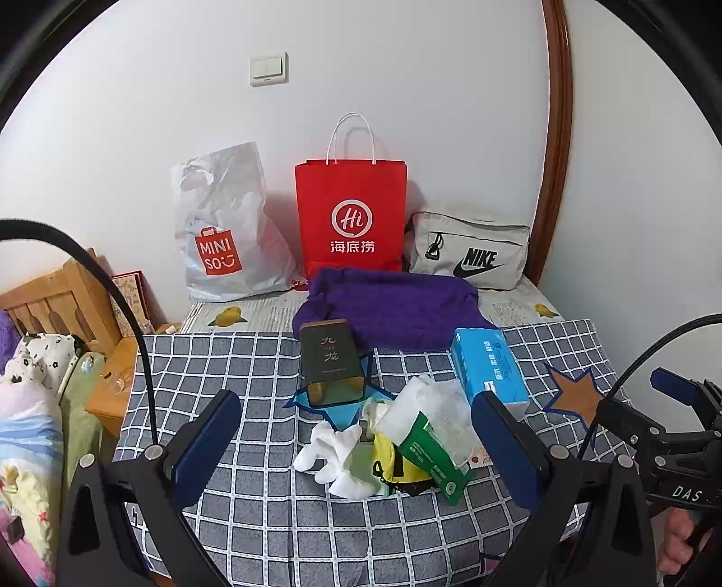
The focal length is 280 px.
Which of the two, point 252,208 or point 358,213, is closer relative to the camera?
point 252,208

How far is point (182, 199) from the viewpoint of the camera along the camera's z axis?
1.327ft

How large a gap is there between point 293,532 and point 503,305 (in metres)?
0.608

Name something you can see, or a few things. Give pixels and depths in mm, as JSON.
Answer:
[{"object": "purple drawstring bag", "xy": [392, 306], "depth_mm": 566}, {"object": "blue tissue pack", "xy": [489, 367], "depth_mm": 362}]

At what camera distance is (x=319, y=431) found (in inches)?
11.06

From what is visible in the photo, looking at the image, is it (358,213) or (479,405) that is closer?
(479,405)

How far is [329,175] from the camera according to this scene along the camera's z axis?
501mm

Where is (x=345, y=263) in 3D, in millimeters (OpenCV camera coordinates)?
(-22, -112, 619)

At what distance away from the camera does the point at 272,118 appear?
50.9cm

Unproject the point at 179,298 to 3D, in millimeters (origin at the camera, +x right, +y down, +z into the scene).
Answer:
(-561, -48, 754)

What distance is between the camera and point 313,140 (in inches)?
21.90

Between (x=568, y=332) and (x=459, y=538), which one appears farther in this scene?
(x=568, y=332)

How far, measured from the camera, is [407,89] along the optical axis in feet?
1.623

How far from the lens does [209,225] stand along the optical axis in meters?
0.447

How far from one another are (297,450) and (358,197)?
1.532 ft

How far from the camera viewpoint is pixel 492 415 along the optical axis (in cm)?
8.7

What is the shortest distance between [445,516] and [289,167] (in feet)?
2.393

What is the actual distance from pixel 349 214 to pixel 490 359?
0.388 m
